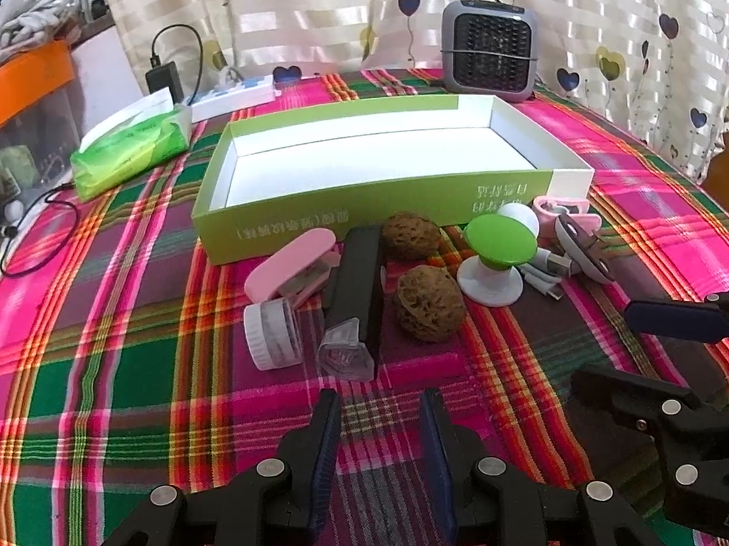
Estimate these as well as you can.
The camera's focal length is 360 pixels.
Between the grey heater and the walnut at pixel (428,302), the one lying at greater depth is the grey heater.
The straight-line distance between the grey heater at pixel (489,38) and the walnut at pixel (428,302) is 38.1 centimetres.
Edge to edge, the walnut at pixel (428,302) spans 2.8 centimetres.
